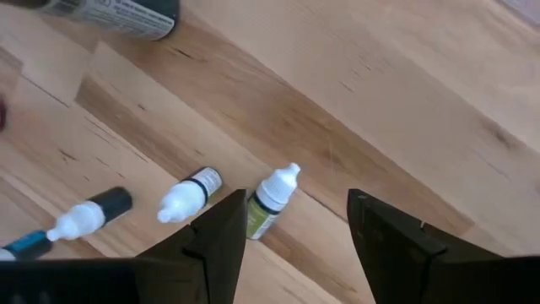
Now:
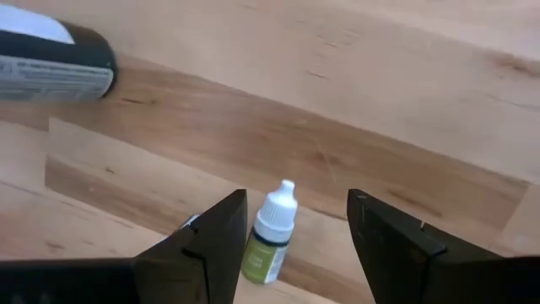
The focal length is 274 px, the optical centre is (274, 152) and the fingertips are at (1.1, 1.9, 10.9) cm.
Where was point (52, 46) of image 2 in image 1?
out of view
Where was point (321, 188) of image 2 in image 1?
[319, 178]
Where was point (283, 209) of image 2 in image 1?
[285, 185]
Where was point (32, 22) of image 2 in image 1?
out of view
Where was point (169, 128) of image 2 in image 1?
[207, 88]
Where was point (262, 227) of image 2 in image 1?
[263, 194]
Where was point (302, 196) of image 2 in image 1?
[302, 180]
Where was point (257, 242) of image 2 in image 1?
[256, 204]
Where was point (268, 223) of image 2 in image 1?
[269, 192]
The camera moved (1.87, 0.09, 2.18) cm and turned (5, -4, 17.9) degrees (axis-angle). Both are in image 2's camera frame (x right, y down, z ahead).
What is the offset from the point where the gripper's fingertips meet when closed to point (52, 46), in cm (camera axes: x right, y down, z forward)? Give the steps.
In image 1: out of view, so can't triangulate
Depth by eye ≈ 10.2 cm
Right of the camera = (x − centre x) × depth ÷ focal length = (52 − 274) × 10.2 ÷ 274 = -8.3 cm
Down from the camera = (y − centre y) × depth ÷ focal length = (46 − 152) × 10.2 ÷ 274 = -3.9 cm
From the fingertips = (right, down, depth) − fingertips = (-8.3, -3.9, 10.2) − (1.1, 1.9, 10.9) = (-9.4, -5.8, -0.7) cm
Between the fingers? no
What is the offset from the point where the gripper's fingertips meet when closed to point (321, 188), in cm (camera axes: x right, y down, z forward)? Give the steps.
In image 1: (319, 178)
Lens distortion: small
Without the rotation = (319, 178) rotated by (-5, 4, -17.9) degrees = (349, 184)
Disparity in x = 349 − 321 = 28 px
Pixels from centre = 349 − 274 = 75 px
Depth = (focal length × move right − pixels from centre × move ahead) ÷ disparity = (274 × 1.87 − 75 × 2.18) ÷ 28 = (512.38 − 163.5) ÷ 28 = 348.88 ÷ 28 = 12.5 cm
Right of the camera = (x − centre x) × depth ÷ focal length = (321 − 274) × 12.5 ÷ 274 = 2.1 cm
Down from the camera = (y − centre y) × depth ÷ focal length = (188 − 152) × 12.5 ÷ 274 = 1.6 cm
From the fingertips = (right, down, depth) − fingertips = (2.1, 1.6, 12.5) − (1.1, 1.9, 10.9) = (1.0, -0.3, 1.6) cm
Between the fingers? maybe
